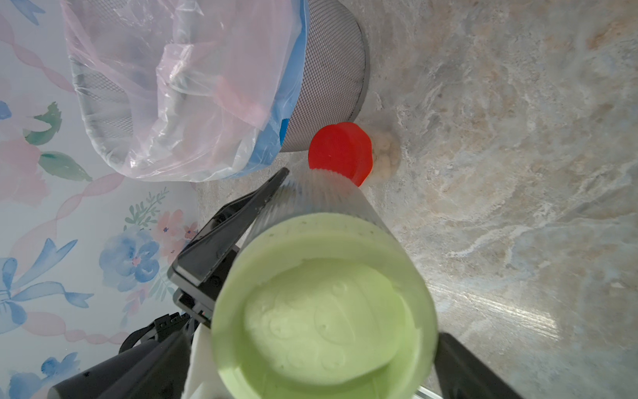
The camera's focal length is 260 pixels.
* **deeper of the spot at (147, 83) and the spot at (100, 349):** the spot at (100, 349)
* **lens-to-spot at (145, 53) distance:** 33.4 centimetres
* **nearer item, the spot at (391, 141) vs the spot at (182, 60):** the spot at (182, 60)
